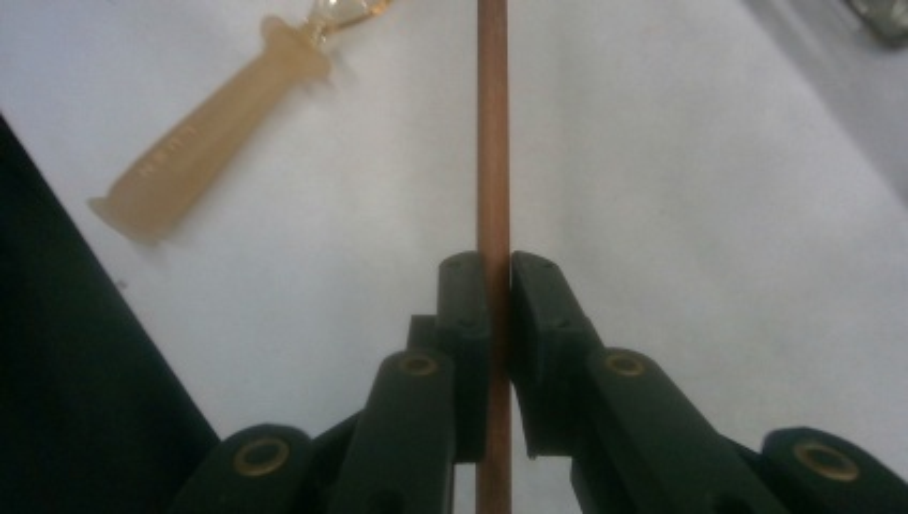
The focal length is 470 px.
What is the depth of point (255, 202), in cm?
14.8
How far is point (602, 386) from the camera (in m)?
0.064
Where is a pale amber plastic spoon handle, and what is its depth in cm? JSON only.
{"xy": [153, 195], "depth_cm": 13.1}
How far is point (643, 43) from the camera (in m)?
0.150
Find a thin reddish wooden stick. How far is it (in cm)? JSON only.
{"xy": [493, 474], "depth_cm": 8.9}
